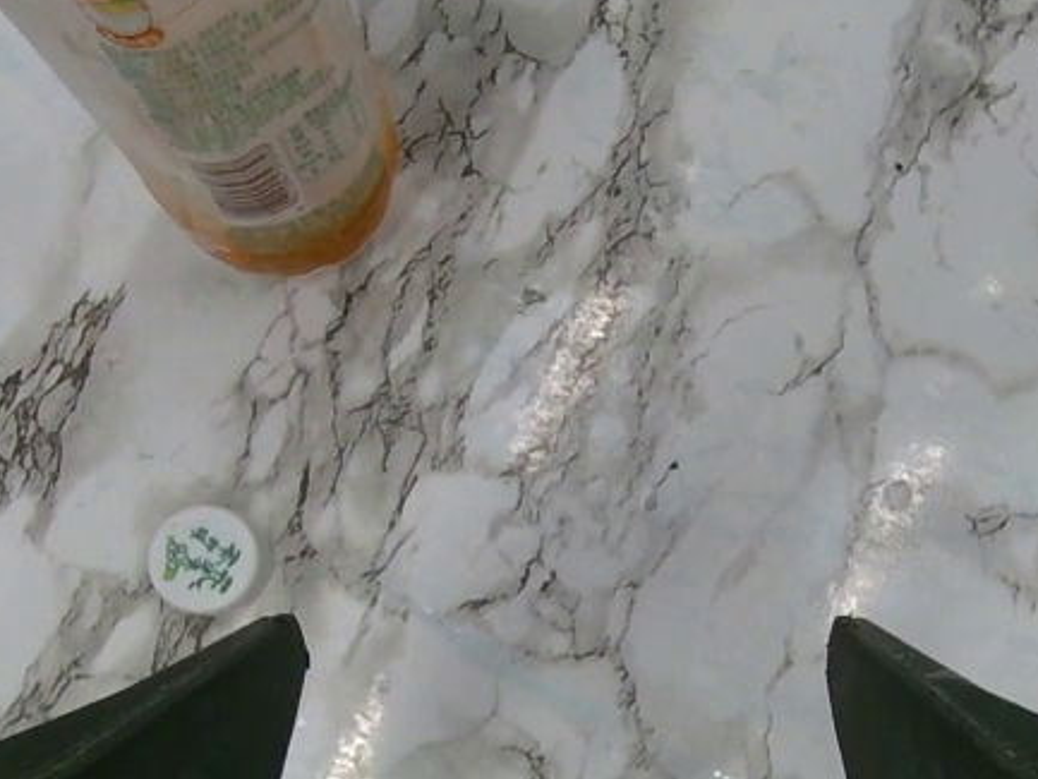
Input: Depth-wise, which is further back, the bottle or the small round whitish cap?
A) the bottle B) the small round whitish cap
Output: B) the small round whitish cap
Input: Do you know how wide the small round whitish cap is?
A) 2.9 cm B) 5.2 cm C) 1.6 cm
Output: A) 2.9 cm
